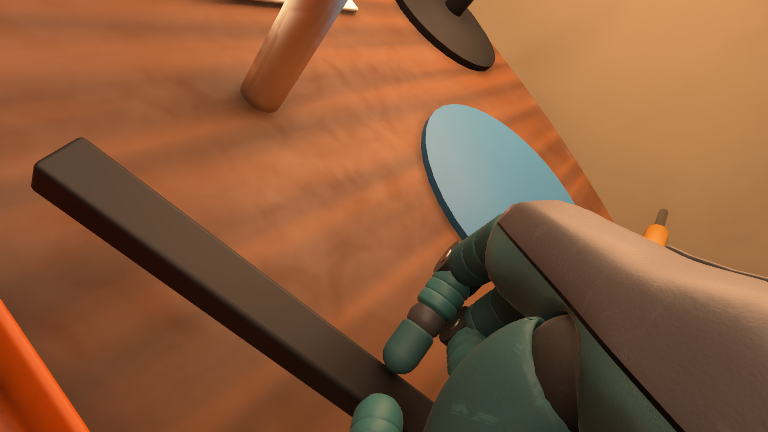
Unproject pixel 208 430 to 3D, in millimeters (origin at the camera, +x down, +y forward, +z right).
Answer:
(78, 162, -64)

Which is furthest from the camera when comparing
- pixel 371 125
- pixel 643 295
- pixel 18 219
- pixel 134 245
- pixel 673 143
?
pixel 673 143

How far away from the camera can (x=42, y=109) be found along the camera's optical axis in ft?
0.623

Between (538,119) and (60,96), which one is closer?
(60,96)

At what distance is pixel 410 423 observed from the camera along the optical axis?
0.517 feet

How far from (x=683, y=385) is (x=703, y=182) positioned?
4.973ft

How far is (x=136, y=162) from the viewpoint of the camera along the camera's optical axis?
0.202 metres

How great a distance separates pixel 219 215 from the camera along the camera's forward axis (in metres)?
0.213

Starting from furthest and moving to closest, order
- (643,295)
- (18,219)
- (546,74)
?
(546,74) → (18,219) → (643,295)

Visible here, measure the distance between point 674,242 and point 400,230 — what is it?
1.406m

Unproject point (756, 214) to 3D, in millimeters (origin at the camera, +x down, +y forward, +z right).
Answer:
(-4, 1242, 1033)

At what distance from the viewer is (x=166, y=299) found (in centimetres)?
17.8

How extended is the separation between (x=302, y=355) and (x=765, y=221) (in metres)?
1.535

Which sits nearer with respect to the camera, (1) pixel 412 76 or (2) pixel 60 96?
(2) pixel 60 96

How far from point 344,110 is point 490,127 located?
0.572ft

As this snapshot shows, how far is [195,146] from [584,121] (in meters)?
1.401

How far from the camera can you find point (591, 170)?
1.437 m

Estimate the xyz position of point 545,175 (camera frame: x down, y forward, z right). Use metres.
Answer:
(-0.041, 0.452, 0.163)

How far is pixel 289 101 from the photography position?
0.289 meters

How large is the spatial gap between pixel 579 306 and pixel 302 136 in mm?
228

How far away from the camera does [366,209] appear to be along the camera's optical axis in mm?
278

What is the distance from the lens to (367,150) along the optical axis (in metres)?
0.311

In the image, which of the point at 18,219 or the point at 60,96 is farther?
the point at 60,96
